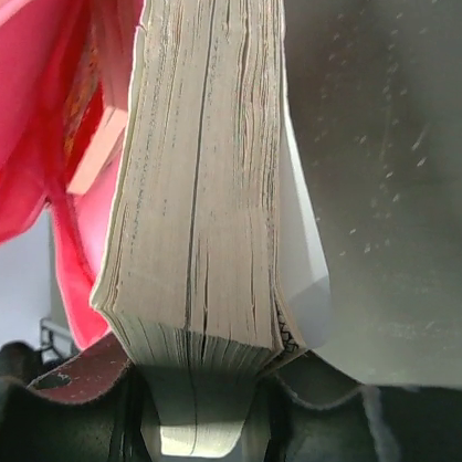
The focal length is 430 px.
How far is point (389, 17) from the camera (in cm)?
23.5
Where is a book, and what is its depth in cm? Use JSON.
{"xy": [189, 293], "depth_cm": 8.0}
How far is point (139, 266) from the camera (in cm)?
8.0
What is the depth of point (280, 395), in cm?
6.8
